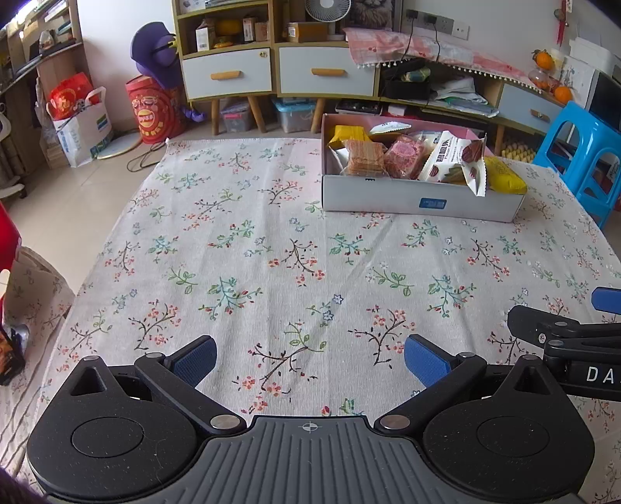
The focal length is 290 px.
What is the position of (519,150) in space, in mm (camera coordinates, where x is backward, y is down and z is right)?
(-1101, -596, 1057)

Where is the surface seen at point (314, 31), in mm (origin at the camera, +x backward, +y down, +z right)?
(-806, -875, 12)

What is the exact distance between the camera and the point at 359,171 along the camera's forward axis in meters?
0.283

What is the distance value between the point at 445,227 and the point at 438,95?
38.39 inches

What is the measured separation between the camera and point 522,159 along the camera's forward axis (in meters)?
1.071

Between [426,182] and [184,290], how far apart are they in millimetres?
268

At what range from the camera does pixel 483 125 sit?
3.296ft

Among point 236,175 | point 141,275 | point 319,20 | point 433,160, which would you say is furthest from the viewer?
point 319,20

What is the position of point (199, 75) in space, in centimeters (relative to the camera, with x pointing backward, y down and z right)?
(-90.7, -77.1, -44.5)

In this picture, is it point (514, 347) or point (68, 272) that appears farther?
point (68, 272)

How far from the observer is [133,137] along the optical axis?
1.247 meters

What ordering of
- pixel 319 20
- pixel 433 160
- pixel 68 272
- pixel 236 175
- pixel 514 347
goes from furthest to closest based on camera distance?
1. pixel 319 20
2. pixel 68 272
3. pixel 236 175
4. pixel 433 160
5. pixel 514 347

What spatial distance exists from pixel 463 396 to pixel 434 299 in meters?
0.182

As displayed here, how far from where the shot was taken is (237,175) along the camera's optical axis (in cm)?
37.8

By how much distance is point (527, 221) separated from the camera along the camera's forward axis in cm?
31.9

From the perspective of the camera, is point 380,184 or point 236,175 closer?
point 380,184

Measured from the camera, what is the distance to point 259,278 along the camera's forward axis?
26.4 cm

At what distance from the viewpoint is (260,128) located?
1.147 metres

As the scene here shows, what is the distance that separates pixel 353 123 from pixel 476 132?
3.303 feet

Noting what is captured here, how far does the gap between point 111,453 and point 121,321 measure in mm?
233

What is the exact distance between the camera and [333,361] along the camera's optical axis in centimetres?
21.2

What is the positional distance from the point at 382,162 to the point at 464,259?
0.430ft

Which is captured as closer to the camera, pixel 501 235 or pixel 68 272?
pixel 501 235
